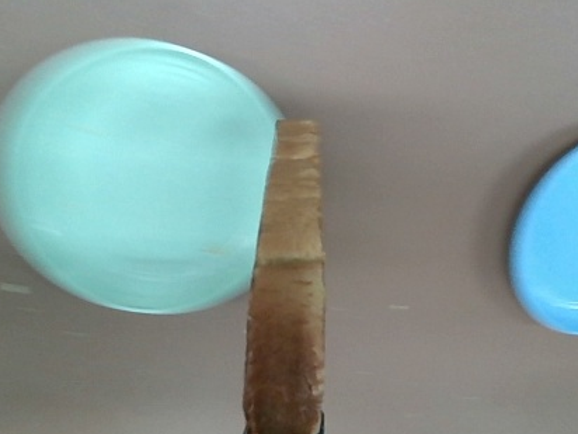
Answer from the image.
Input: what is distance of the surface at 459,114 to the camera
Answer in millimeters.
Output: The depth is 422 mm.
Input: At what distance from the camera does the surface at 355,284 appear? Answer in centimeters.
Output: Roughly 46.5 cm from the viewpoint.
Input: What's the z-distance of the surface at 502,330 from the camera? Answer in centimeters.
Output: Around 50.3 cm.
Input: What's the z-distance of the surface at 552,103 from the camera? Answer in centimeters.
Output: Looks like 42.7 cm.
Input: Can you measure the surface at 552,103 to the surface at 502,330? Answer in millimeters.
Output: Roughly 213 mm in a straight line.
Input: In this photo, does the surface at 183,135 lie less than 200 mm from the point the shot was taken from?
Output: No.
